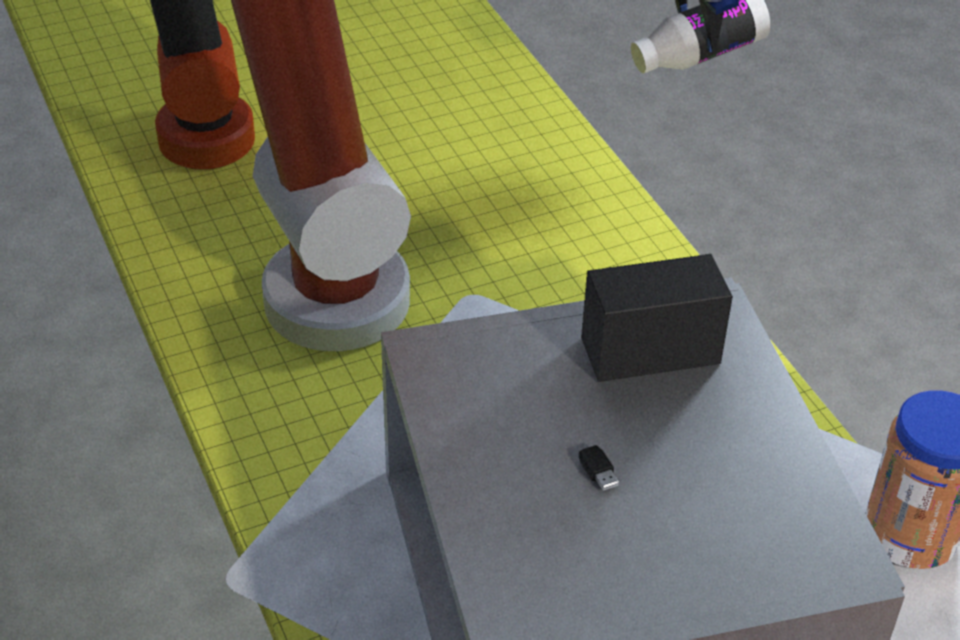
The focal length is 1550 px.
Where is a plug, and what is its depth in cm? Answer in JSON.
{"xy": [598, 466], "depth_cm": 107.7}
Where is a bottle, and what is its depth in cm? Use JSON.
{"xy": [690, 37], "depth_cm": 141.1}
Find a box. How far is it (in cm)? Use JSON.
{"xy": [655, 317], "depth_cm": 111.6}
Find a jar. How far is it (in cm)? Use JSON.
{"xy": [920, 483], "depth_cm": 116.3}
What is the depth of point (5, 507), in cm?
242.4
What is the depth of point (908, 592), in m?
1.216
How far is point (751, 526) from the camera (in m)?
1.054
